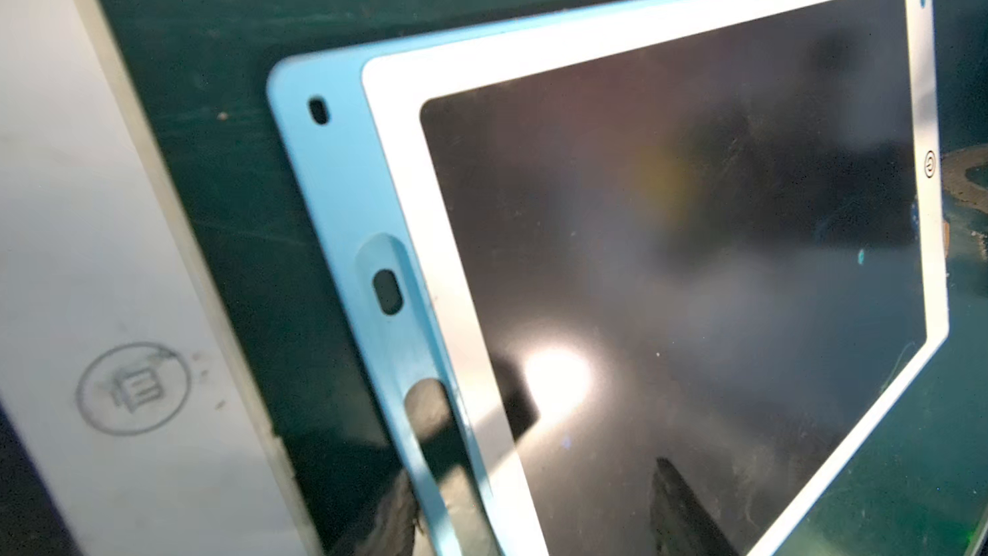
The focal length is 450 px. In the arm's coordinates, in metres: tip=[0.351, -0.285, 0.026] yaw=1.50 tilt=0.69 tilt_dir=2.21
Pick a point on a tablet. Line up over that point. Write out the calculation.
Tablet: at (621, 201)
Going straight down, the gripper lands at: (508, 447)
Gap right in the picture: about 0.034 m
Gap up in the picture: about 0.053 m
Picture right, in the arm's axes = (cos(yaw), sin(yaw)) = (cos(1.50), sin(1.50)) = (0.071, 0.997)
Picture up, in the arm's axes = (-sin(yaw), cos(yaw)) = (-0.997, 0.071)
Move = gap right * picture right + gap up * picture up = 0.034 * (0.071, 0.997) + 0.053 * (-0.997, 0.071) = (-0.050, 0.038) m
Goal = tip + move = (0.351, -0.285) + (-0.050, 0.038) = (0.301, -0.247) m
Length of the move = sqrt((-0.050)^2 + 0.038^2) = 0.063 m
Lined up already (within 0.02 m)? 0.063 >= 0.02, so no
